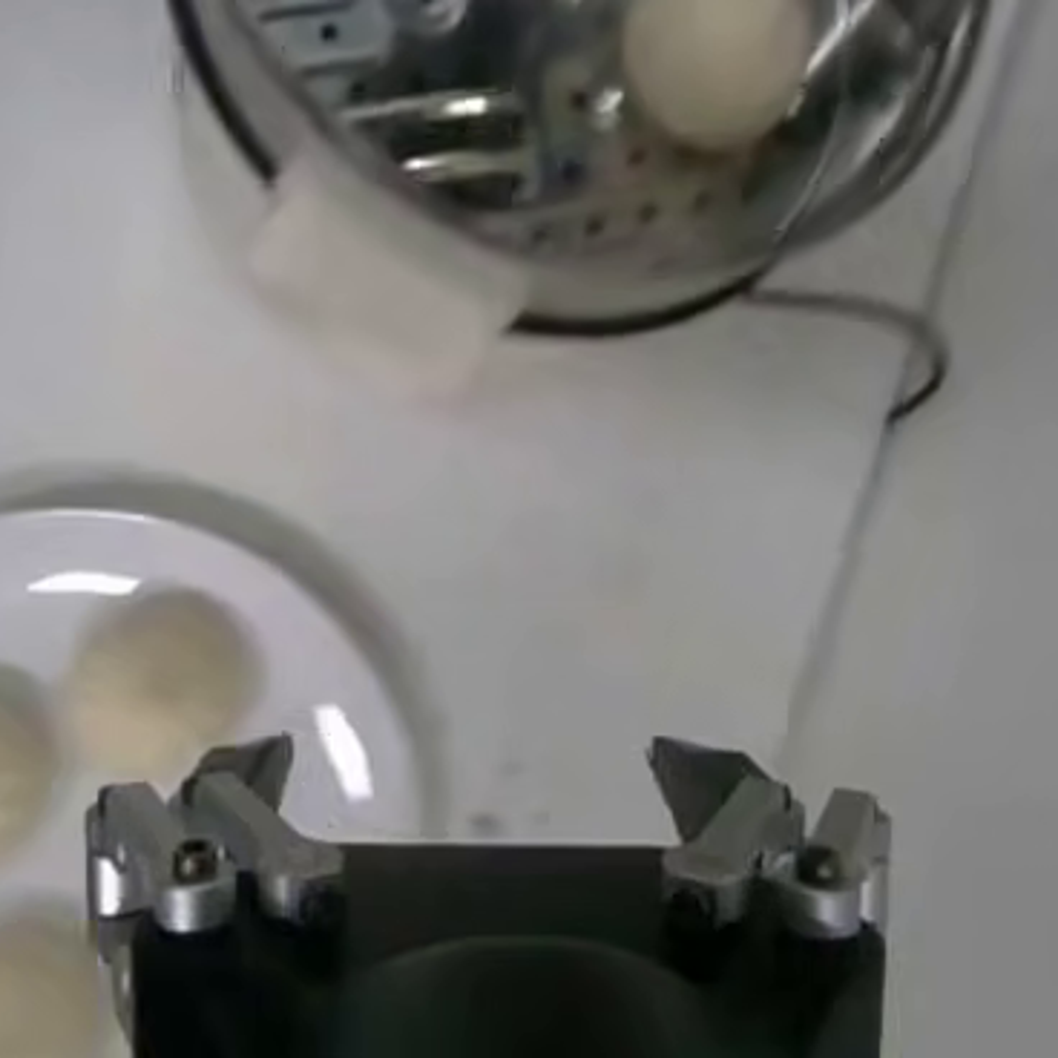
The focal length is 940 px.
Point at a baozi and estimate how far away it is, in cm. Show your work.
Pixel: (162, 677)
Edges: (83, 757), (229, 611)
Apparent size = sqrt((229 - 83)**2 + (757 - 611)**2) = 206 px
Physical size ~ 9.1 cm
Distance from the camera = focal length * physical size / apparent size = 940 * 9.1 / 206 = 41.5 cm
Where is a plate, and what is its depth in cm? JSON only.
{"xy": [349, 677], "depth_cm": 43.8}
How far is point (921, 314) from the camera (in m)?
0.55
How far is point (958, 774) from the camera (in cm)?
50.4
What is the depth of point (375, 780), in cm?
44.3
